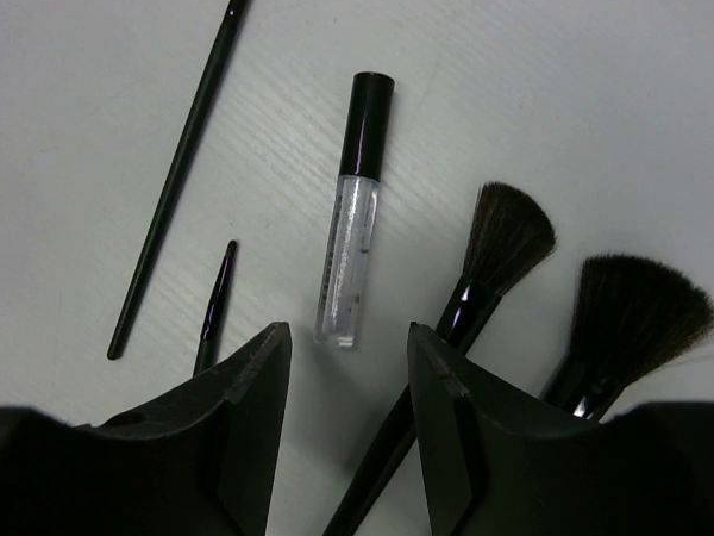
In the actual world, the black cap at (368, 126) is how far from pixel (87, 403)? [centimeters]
about 14.2 cm
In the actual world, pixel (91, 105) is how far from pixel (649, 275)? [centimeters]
about 19.8 cm
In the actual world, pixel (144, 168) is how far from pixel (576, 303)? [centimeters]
about 15.7 cm
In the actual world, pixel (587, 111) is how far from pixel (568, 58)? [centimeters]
about 1.9 cm
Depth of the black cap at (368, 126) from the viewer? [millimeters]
about 150 mm
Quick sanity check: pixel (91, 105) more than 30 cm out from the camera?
nope
